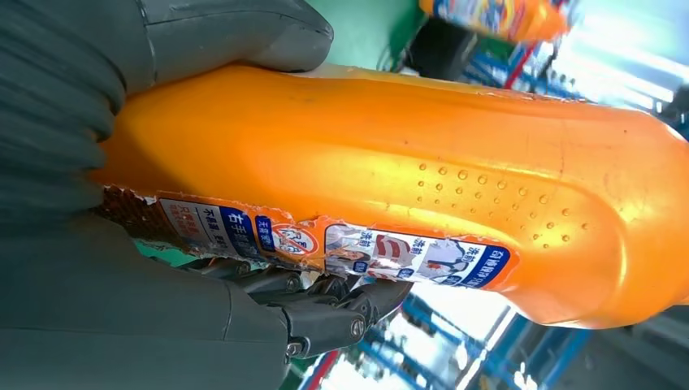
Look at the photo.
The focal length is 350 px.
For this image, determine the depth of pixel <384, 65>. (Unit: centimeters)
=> About 71.5 centimeters.
